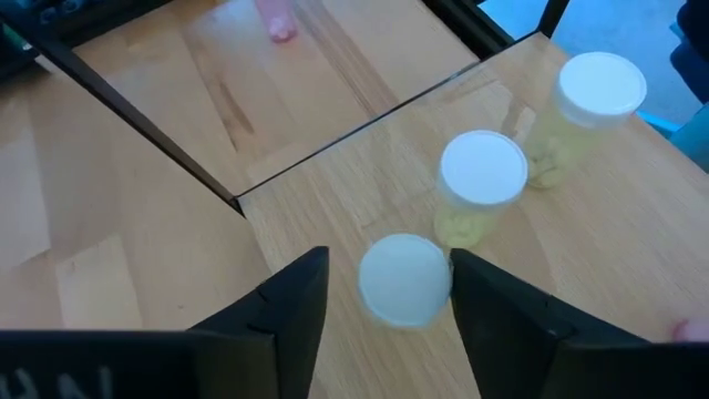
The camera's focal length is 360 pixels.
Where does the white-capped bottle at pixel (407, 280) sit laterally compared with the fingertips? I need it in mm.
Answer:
right: 4 mm
